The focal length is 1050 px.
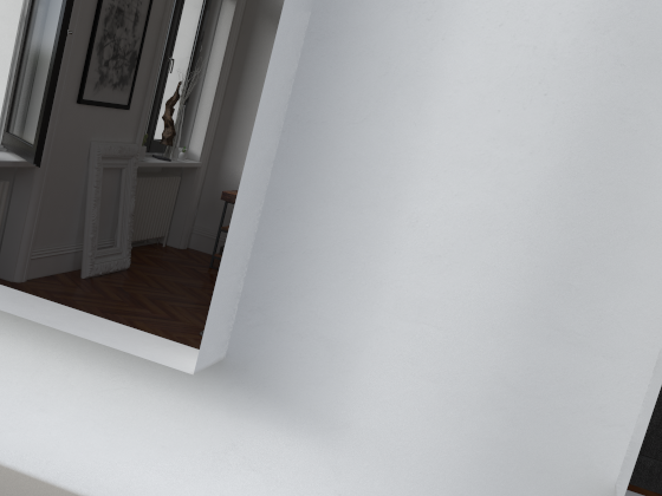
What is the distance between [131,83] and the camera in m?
8.38

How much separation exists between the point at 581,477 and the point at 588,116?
3.56ft

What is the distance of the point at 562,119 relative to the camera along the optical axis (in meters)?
3.17

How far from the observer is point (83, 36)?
7424 mm

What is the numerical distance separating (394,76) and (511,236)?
1.99ft

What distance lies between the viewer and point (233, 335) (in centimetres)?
346

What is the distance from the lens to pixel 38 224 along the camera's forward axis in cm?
752

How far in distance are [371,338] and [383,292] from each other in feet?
0.50

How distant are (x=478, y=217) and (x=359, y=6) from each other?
0.75 metres

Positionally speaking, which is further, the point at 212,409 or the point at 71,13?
the point at 71,13

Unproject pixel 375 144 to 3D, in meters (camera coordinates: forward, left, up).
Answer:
(3.30, -0.14, 0.32)

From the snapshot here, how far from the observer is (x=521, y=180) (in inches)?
126

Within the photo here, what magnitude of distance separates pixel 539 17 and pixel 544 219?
0.59 metres

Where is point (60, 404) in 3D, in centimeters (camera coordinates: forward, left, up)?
(363, 95, -55)

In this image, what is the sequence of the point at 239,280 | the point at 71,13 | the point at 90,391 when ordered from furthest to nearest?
the point at 71,13 → the point at 90,391 → the point at 239,280

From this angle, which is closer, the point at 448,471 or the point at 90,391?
the point at 448,471

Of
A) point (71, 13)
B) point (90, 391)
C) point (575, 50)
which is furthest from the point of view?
point (71, 13)

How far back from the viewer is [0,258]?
24.3 ft

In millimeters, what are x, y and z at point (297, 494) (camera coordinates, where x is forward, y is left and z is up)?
(3446, 111, -816)

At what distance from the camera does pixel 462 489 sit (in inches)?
131

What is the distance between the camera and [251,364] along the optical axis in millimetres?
3450

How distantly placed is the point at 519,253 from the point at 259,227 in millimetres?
823

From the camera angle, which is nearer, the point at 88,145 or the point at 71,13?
the point at 71,13
